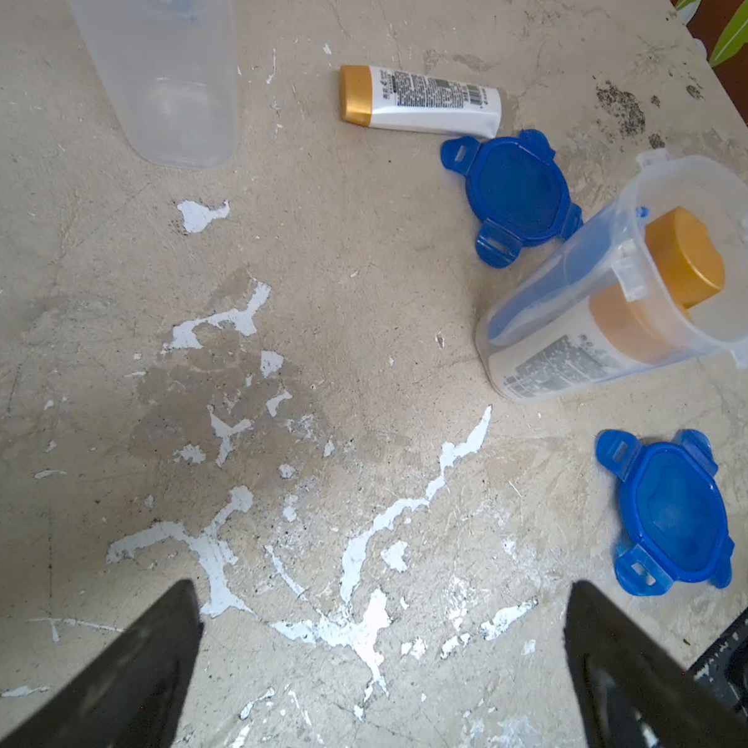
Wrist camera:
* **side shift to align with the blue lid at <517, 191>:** right by 10 centimeters
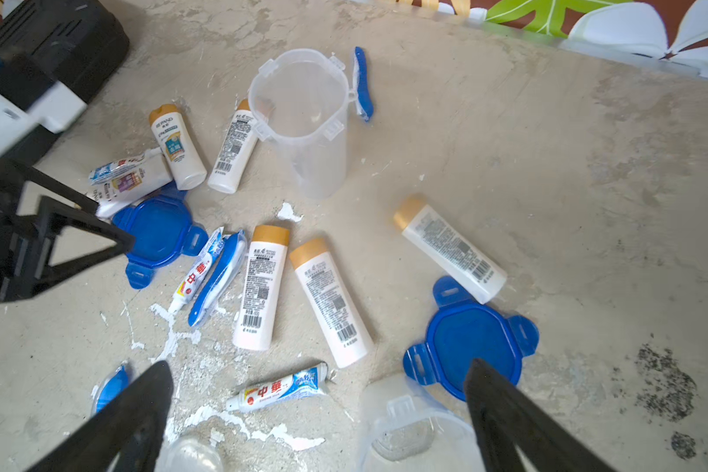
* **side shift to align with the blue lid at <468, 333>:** right by 15 centimeters
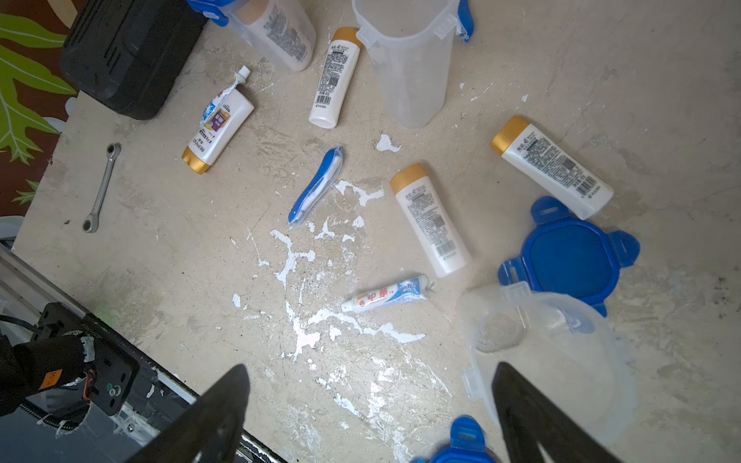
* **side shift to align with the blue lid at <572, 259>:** right by 20 centimeters
